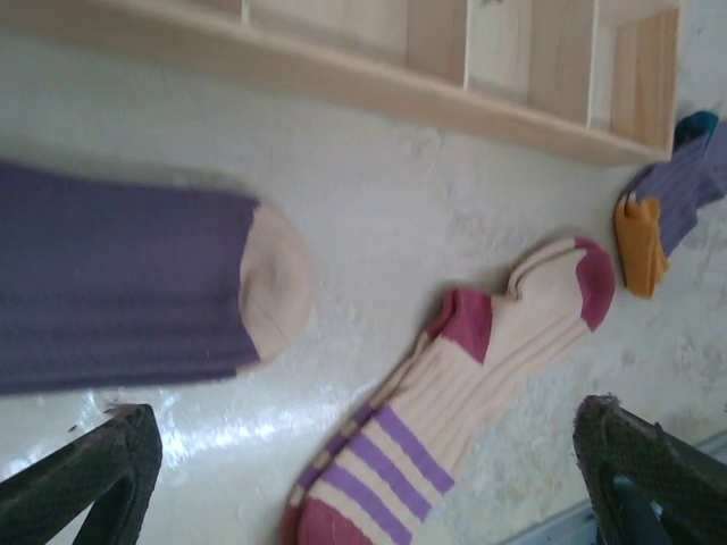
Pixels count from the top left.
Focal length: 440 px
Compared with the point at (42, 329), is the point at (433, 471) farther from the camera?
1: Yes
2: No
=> 1
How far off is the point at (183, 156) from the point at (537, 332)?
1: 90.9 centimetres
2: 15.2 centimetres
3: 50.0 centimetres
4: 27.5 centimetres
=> 4
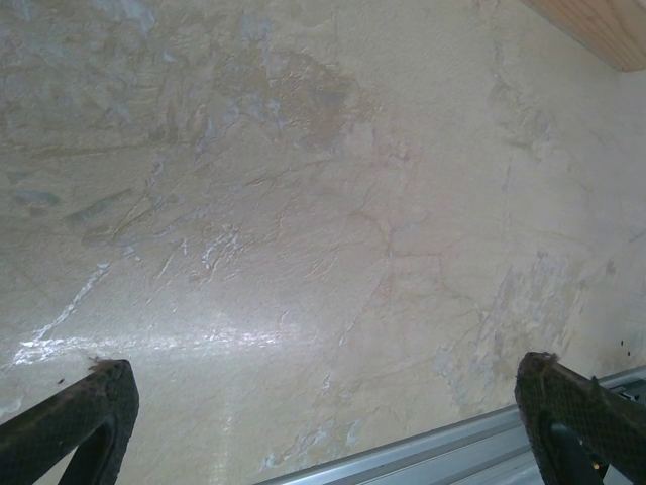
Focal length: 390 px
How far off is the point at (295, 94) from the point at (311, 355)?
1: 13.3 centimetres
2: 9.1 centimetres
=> 1
